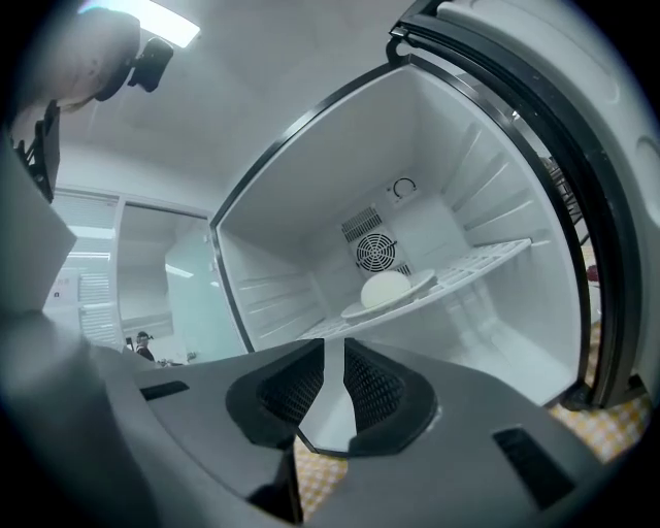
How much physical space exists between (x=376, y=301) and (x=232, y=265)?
0.753 ft

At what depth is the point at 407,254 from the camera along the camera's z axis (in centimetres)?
29.7

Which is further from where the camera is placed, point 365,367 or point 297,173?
point 297,173

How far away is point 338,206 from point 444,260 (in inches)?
9.90

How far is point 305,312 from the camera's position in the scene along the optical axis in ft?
1.055

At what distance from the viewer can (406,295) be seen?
17.9cm

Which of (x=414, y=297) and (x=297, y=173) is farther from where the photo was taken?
(x=297, y=173)

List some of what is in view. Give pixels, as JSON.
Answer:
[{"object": "plate", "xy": [421, 283]}]

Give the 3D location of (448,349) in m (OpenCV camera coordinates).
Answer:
(0.240, 0.173, 0.250)

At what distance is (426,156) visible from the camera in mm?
211

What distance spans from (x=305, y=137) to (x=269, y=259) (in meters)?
0.228

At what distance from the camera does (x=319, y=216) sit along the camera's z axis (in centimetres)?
35.0

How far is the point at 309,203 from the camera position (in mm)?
295

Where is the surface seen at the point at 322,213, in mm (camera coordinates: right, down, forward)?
(-18, -115, 348)

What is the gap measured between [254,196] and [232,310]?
0.595 ft

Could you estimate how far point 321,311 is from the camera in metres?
0.366

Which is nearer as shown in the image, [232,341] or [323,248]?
[323,248]

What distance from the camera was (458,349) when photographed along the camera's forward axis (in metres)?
0.232
